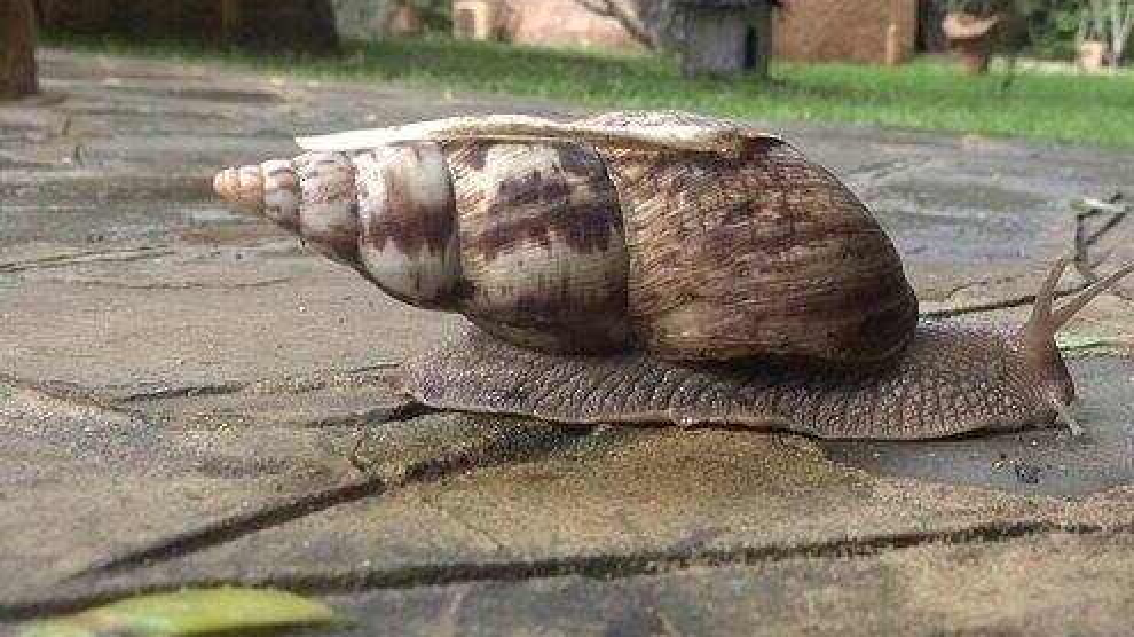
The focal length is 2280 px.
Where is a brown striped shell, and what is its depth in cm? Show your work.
Pixel: (608, 244)
Edge pixels: (216, 189), (910, 292)
Span in pixels = √((910 − 216)² + (292 − 189)²) = 702 px
Actual span ≈ 12.5 cm
Distance from the camera = focal length × actual span / span in pixels = 2280 × 12.5 / 702 = 40.6 cm
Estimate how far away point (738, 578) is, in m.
0.336
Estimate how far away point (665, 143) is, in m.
0.408
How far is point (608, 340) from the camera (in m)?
0.414
